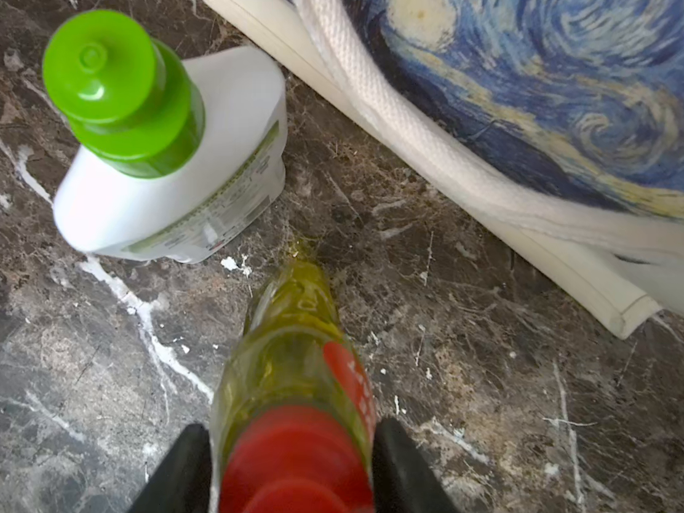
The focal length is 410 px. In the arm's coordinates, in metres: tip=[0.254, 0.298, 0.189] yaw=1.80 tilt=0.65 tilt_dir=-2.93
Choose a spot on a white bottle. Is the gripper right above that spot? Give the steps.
White bottle: at (147, 197)
Where the gripper would land: (293, 443)
Offset right in the image: about -0.044 m
Offset up in the image: about 0.058 m
Image right, in the arm's axes = (cos(yaw), sin(yaw)) = (cos(1.80), sin(1.80)) = (-0.227, 0.974)
Image up, in the arm's axes = (-sin(yaw), cos(yaw)) = (-0.974, -0.227)
Move = offset right * image right + offset up * image up = -0.044 * (-0.227, 0.974) + 0.058 * (-0.974, -0.227) = (-0.047, -0.056) m
Target = tip + move = (0.254, 0.298) + (-0.047, -0.056) = (0.207, 0.242) m
Length of the move = sqrt((-0.047)^2 + (-0.056)^2) = 0.073 m
Lined up (within 0.02 m)? 0.073 >= 0.02, so no
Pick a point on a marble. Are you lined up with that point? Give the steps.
Marble: at (11, 363)
Where the gripper would land: (293, 443)
Offset right in the image: about -0.177 m
Offset up in the image: about -0.012 m (measured parallel to the ground, though from here the point appears above the landing spot)
Image right, in the arm's axes = (cos(yaw), sin(yaw)) = (cos(1.80), sin(1.80)) = (-0.227, 0.974)
Image up, in the arm's axes = (-sin(yaw), cos(yaw)) = (-0.974, -0.227)
Move = offset right * image right + offset up * image up = -0.177 * (-0.227, 0.974) + (-0.012) * (-0.974, -0.227) = (0.052, -0.170) m
Target = tip + move = (0.254, 0.298) + (0.052, -0.170) = (0.306, 0.128) m
Length of the move = sqrt(0.052^2 + (-0.170)^2) = 0.178 m
Lined up (within 0.02 m)? 0.178 >= 0.02, so no
